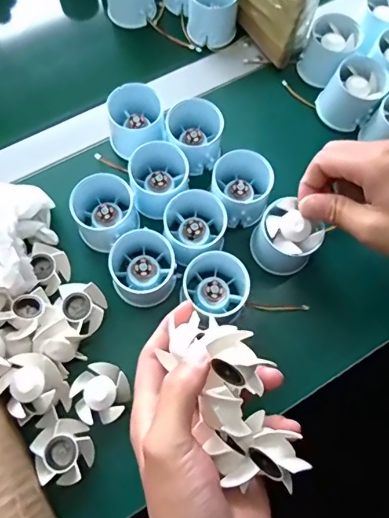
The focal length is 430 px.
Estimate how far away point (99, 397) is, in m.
0.33
